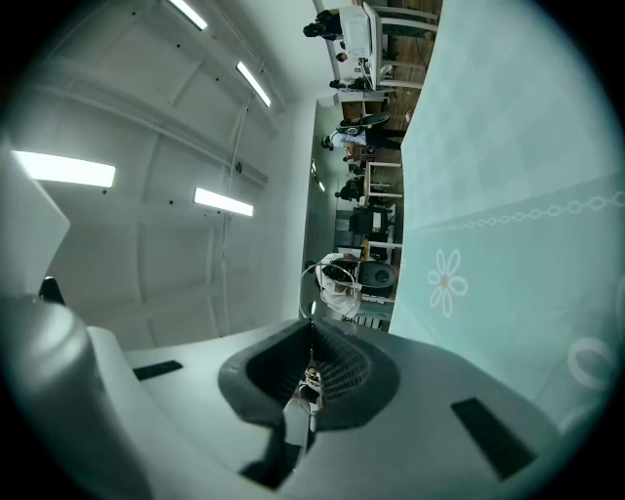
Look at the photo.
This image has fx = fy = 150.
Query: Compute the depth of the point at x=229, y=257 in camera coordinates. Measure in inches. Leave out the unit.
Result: 129.3
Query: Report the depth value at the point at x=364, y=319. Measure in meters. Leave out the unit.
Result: 3.364
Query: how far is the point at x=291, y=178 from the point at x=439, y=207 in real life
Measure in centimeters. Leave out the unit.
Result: 395.6
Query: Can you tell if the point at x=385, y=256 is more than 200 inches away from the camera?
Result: no
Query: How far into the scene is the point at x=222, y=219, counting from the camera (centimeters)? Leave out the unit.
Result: 296.5
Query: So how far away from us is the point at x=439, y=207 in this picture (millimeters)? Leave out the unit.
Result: 303
